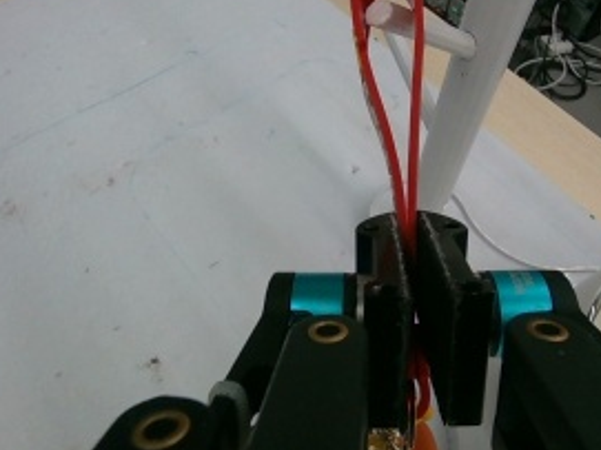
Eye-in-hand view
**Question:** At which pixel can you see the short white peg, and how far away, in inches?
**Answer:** (444, 34), 5.6 inches

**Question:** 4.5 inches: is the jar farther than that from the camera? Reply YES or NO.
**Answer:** not in view

